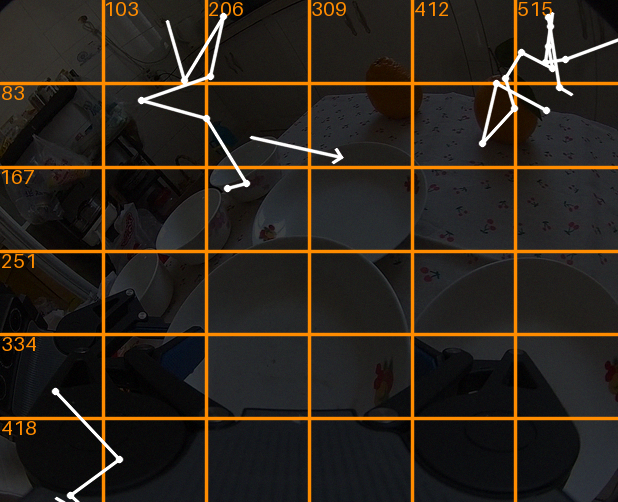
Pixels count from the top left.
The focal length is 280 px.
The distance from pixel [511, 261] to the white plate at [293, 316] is 15.0 centimeters.
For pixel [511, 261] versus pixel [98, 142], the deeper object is pixel [98, 142].
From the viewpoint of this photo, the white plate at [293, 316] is 17.2 centimeters away.
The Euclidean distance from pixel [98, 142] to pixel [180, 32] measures 88.7 centimeters.
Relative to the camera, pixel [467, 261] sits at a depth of 20.4 centimeters.
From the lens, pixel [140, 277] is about 37.0 centimeters away.
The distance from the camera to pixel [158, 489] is 3.3 centimeters.
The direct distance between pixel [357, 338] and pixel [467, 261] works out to 12.8 centimeters.
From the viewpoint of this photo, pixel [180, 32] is 122.2 centimeters away.
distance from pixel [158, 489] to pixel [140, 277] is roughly 39.5 centimeters
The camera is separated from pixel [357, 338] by 14.4 centimeters.
